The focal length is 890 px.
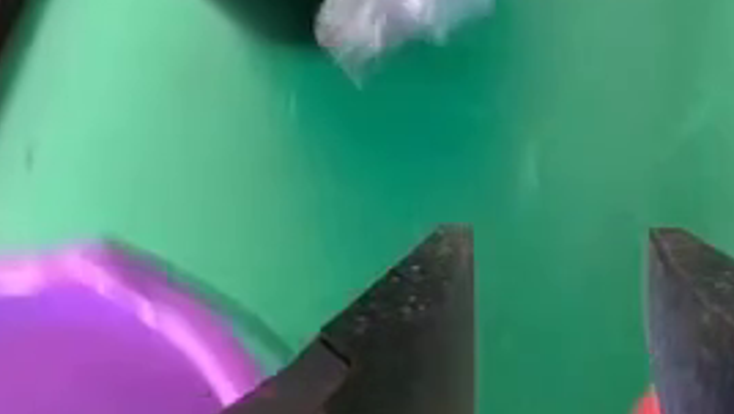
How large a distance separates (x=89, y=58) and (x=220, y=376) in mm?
286

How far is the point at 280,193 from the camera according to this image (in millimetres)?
373

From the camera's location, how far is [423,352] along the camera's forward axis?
74 millimetres

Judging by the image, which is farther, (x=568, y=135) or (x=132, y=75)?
(x=132, y=75)

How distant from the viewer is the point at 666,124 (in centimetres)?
32.7

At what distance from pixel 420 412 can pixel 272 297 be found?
0.291m

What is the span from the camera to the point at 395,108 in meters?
0.371

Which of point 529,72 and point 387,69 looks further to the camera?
point 387,69

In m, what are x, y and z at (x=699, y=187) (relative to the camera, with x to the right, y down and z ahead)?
(0.121, -0.007, 0.313)

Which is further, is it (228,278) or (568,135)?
(228,278)

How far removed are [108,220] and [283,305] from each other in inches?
3.77

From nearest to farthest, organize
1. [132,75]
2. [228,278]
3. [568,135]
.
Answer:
[568,135] < [228,278] < [132,75]

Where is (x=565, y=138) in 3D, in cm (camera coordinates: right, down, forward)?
(7.7, -2.7, 33.9)

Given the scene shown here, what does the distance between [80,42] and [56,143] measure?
0.056 m

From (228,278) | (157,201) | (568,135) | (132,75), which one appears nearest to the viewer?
(568,135)

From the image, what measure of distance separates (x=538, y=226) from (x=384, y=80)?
0.318 feet

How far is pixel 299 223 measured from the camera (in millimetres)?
364

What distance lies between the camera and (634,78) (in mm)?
339

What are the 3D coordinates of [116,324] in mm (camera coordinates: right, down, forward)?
(-58, 27, 222)

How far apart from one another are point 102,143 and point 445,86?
15.9 cm

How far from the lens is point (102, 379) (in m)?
0.261

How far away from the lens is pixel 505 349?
31.5 centimetres

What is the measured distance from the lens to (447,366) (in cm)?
7.8
